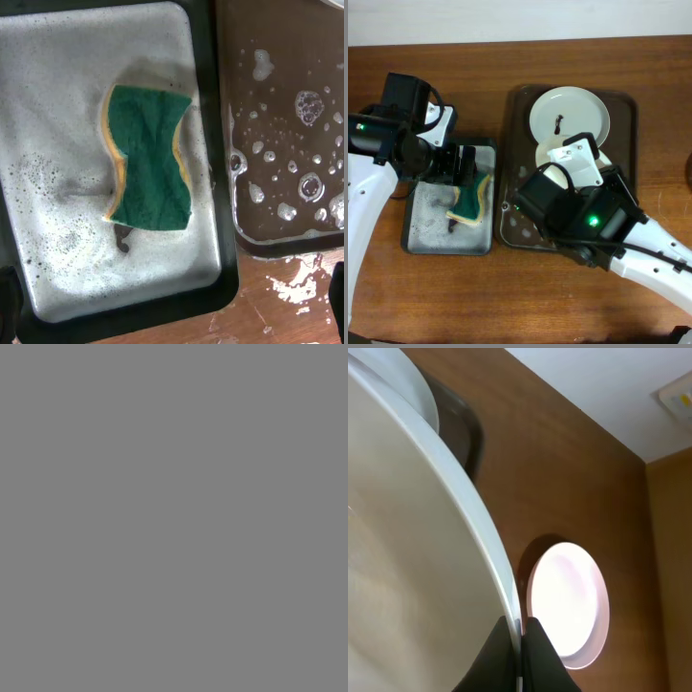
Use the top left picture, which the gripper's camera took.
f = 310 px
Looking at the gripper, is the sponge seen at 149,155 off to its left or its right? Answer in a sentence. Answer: To line up with the sponge seen at 149,155, the gripper must shift left.
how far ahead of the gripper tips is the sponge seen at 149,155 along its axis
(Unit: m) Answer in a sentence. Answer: The along-axis distance from the fingertips to the sponge seen at 149,155 works out to 0.174 m.
